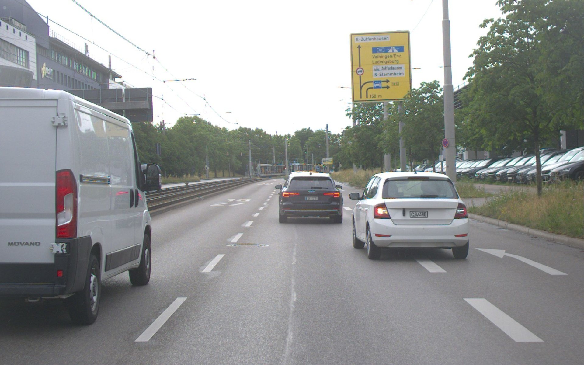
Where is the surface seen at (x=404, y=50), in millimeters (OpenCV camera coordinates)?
(6186, -6909, 56430)

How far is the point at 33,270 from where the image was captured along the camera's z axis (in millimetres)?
8457

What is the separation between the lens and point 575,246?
64.7ft

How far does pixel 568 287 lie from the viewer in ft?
43.2

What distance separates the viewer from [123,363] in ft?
26.5

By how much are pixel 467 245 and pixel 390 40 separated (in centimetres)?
4135

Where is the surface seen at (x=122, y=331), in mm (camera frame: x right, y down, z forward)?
(-1556, 1403, 9674)

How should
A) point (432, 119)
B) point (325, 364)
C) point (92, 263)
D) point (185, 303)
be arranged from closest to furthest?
point (325, 364) → point (92, 263) → point (185, 303) → point (432, 119)

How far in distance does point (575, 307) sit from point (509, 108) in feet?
60.9

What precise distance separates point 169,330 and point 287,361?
1.90 m

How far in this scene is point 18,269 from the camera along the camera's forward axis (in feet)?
27.8

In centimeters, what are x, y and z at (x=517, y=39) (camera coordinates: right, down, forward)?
(659, -400, 3023)

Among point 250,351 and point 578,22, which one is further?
point 578,22

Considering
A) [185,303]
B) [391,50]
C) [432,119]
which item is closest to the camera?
[185,303]

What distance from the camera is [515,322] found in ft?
33.6

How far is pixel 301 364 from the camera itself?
26.5ft

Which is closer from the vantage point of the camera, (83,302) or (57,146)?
(57,146)

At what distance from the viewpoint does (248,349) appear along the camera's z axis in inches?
341

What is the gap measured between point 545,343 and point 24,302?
4.43m

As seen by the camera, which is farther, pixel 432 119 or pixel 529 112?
pixel 432 119

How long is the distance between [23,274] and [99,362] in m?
0.98

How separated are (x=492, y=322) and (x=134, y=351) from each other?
145 inches

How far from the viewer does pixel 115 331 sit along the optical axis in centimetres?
973
